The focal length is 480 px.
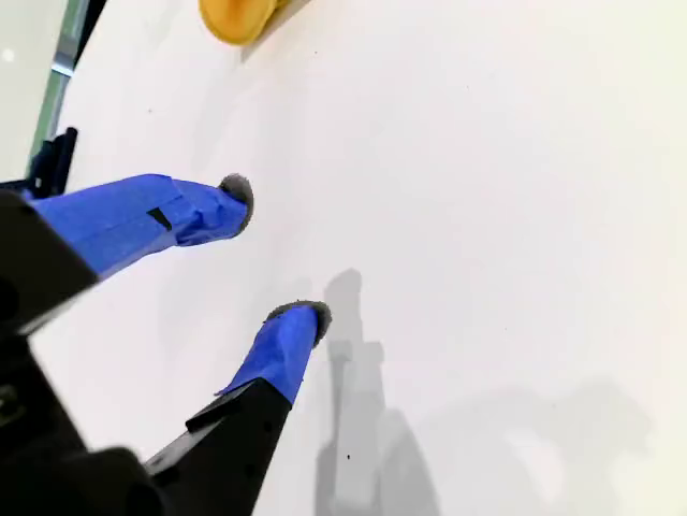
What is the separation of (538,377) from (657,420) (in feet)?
0.084

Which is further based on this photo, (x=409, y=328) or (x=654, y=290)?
(x=409, y=328)

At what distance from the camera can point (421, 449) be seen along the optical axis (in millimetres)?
136

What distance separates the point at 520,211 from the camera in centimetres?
12.9

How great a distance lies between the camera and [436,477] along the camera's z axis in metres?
0.131

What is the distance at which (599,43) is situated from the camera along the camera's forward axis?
0.403ft

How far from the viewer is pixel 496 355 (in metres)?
0.126

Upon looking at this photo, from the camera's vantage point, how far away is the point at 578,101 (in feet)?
0.407

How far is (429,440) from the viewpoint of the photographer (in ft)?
0.442

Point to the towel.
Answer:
(238,16)

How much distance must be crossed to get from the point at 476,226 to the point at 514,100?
3.7cm

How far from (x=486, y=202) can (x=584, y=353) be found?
4.7 cm

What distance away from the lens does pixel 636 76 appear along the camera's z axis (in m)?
0.115

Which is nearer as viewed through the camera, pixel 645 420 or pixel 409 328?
pixel 645 420

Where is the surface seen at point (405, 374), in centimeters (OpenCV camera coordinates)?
(1.7, 3.5, 14.4)

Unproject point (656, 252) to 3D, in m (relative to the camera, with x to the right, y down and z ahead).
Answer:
(0.067, -0.001, 0.106)

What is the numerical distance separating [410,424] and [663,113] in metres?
0.101
